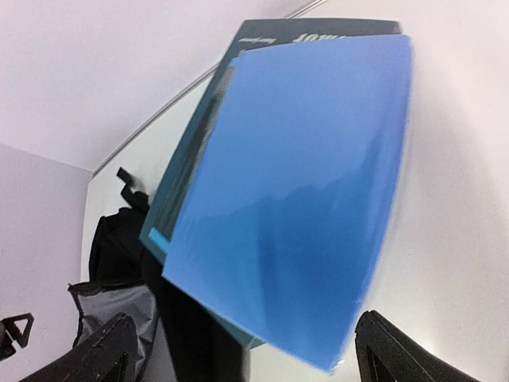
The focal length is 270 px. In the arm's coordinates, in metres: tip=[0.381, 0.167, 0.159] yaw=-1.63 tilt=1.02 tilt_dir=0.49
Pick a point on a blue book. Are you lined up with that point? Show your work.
Blue book: at (274, 246)
Spot straight below the gripper: (326, 312)
Error right in the picture ~ -0.034 m
Error up in the picture ~ 0.042 m
Picture right, in the arm's axes = (cos(yaw), sin(yaw)) = (cos(-1.63), sin(-1.63)) = (-0.059, -0.998)
Picture up, in the arm's axes = (-sin(yaw), cos(yaw)) = (0.998, -0.059)
Move = error right * picture right + error up * picture up = -0.034 * (-0.059, -0.998) + 0.042 * (0.998, -0.059) = (0.044, 0.031) m
Target = tip + move = (0.381, 0.167) + (0.044, 0.031) = (0.425, 0.198) m
Length of the move = sqrt(0.044**2 + 0.031**2) = 0.054 m
Lined up (within 0.02 m)? 0.054 >= 0.02, so no
